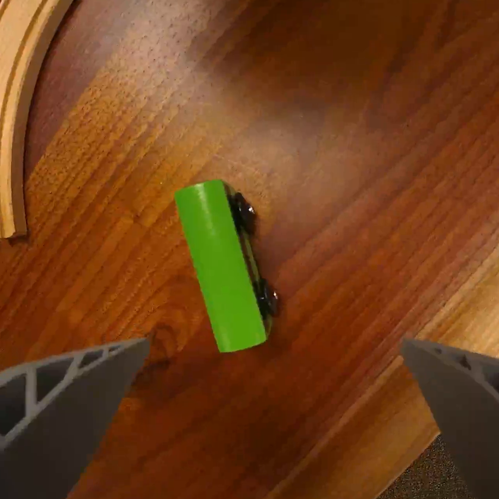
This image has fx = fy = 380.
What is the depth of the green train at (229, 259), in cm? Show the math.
Physical span: about 7.0 cm
Edges: (207, 181), (255, 346)
Apparent span = sqrt((255 - 207)^2 + (346 - 181)^2) = 172 px
Distance = focal length * physical span / apparent span = 380 * 7.0 / 172 = 15.5 cm
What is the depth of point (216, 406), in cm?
19.7
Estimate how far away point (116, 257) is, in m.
0.197
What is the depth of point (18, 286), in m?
0.203
